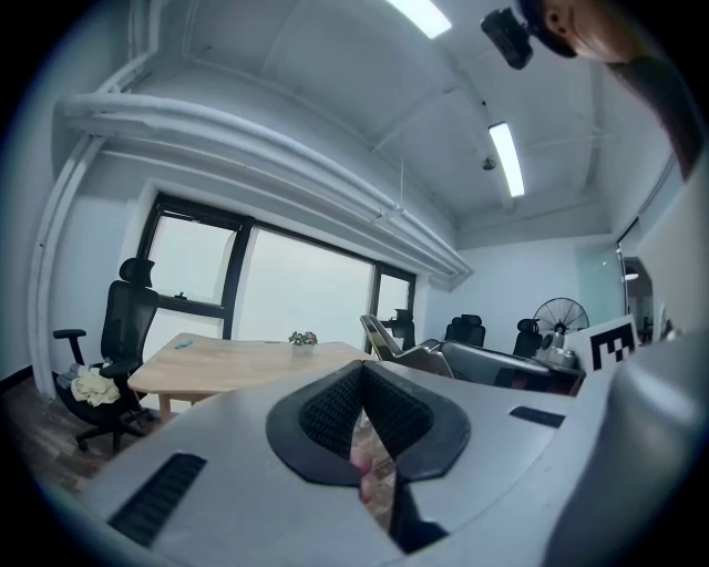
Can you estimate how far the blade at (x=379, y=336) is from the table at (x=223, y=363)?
0.91 m.
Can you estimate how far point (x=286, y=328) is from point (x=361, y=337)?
1.03 m.
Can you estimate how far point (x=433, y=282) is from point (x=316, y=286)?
2.04 m.
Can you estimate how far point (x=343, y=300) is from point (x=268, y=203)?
1.36 m.
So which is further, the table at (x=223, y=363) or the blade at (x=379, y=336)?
The table.
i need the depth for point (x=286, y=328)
1.64 m.
